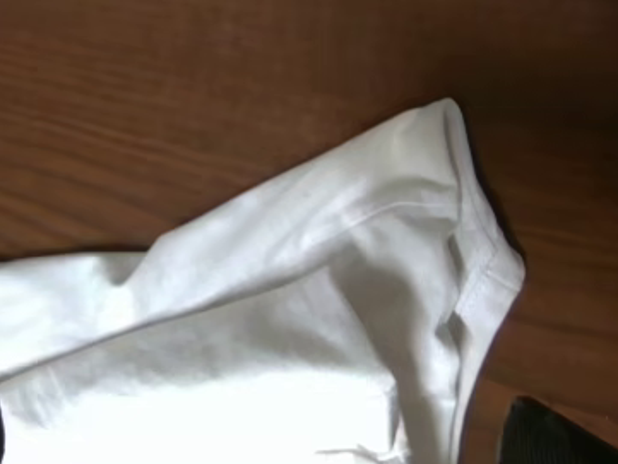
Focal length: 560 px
| the point at (398, 60) camera distance | 10.2 inches |
| the point at (461, 122) distance from lens | 9.9 inches |
| the point at (512, 21)–the point at (591, 74) distance | 1.6 inches |
